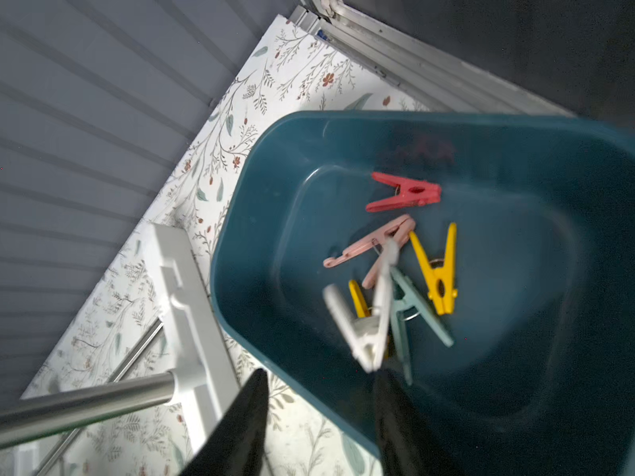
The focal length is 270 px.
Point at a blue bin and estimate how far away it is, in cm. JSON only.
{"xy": [244, 205], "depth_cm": 22.8}
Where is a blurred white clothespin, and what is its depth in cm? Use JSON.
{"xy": [367, 326], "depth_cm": 16.7}
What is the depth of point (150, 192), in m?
0.419
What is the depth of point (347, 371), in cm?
18.4
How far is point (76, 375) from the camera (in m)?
0.437
